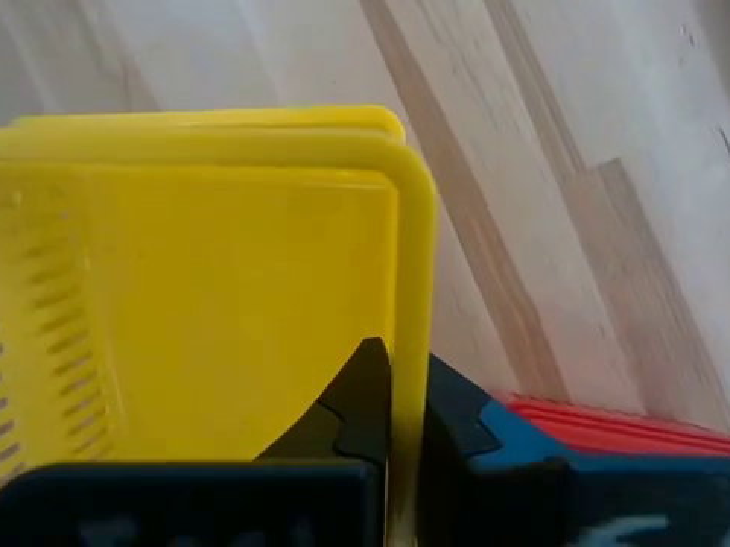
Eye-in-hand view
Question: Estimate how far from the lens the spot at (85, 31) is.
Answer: 0.189 meters.

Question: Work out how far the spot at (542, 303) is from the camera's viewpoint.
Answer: 0.202 meters.

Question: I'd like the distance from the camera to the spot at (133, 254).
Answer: 0.166 meters.

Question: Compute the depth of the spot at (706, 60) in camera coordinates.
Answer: 0.192 meters.

